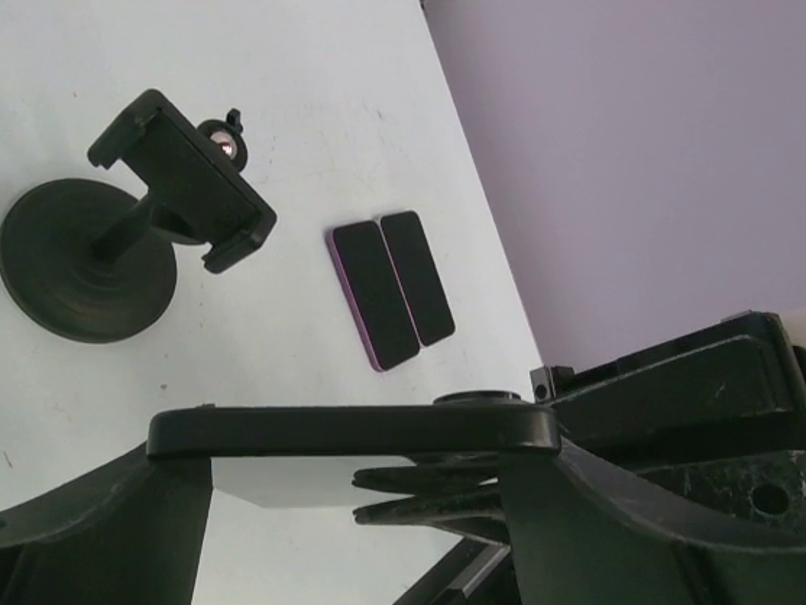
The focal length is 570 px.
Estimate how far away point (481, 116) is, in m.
0.826
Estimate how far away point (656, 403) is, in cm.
16.4
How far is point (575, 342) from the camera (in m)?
0.822
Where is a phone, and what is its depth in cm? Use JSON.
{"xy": [356, 243], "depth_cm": 55.8}
